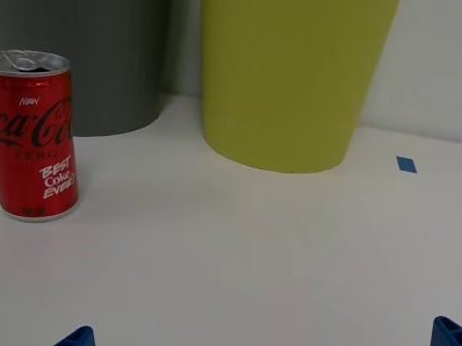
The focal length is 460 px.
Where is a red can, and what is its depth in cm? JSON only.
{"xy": [33, 136], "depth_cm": 28.0}
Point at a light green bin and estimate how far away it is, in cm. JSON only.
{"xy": [301, 29], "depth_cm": 36.5}
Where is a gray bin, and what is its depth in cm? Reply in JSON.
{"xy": [81, 6], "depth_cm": 37.9}
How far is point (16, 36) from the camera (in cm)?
39.3
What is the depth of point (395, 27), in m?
0.535
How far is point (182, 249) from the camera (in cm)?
31.3
